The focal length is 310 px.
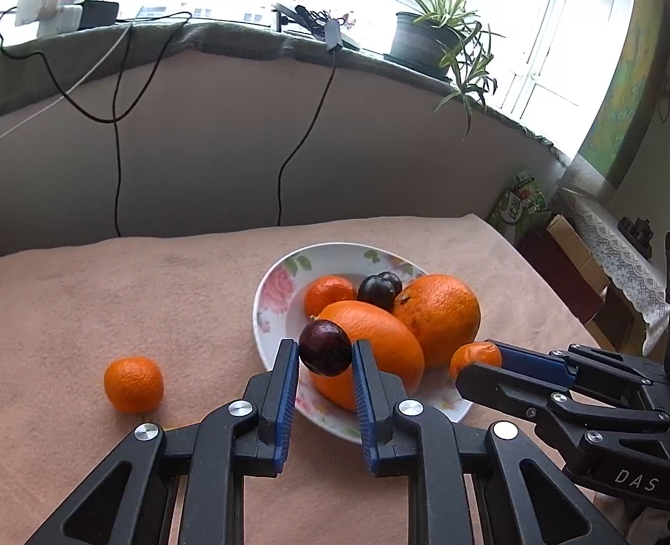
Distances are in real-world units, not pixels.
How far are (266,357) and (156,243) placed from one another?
0.545 feet

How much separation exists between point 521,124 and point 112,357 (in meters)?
0.886

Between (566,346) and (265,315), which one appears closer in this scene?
(265,315)

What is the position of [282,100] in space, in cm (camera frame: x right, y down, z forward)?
(-6.7, -22.5, 36.0)

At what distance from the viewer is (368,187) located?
54.4cm

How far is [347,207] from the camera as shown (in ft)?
1.813

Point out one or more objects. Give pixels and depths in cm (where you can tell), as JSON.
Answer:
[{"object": "potted plant", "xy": [426, 39], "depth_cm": 43.8}, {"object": "lace-covered stand", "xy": [610, 256]}, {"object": "floral plate", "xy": [274, 286], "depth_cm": 22.4}, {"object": "pink cloth", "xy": [77, 311], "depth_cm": 17.6}, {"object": "dark purple plum", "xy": [324, 348], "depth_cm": 11.5}, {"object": "loose mandarin", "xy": [133, 385], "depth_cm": 13.6}]

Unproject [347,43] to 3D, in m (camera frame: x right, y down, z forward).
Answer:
(0.034, -0.514, 0.565)

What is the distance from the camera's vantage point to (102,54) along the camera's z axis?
0.202 meters

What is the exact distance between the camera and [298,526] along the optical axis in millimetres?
130

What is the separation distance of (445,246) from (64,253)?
441 millimetres

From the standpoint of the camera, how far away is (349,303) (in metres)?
0.186

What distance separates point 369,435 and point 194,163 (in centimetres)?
38.8

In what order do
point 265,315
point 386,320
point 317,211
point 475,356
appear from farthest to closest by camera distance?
point 317,211 > point 265,315 > point 386,320 > point 475,356

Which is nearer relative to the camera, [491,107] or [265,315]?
[265,315]

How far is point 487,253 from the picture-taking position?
0.423m

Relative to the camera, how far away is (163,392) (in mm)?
155

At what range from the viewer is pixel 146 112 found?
280 mm
